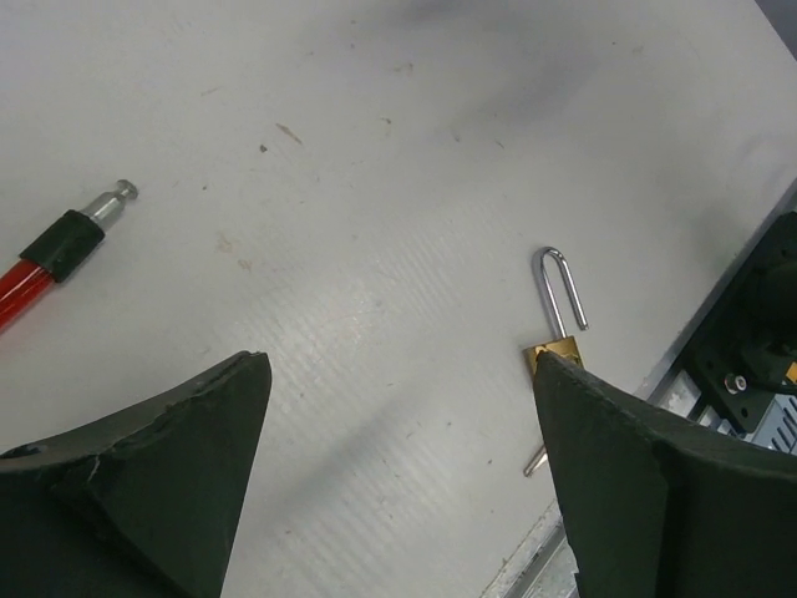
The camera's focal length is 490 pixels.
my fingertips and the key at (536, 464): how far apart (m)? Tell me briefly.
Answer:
approx 0.142 m
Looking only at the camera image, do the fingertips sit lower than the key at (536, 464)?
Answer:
no
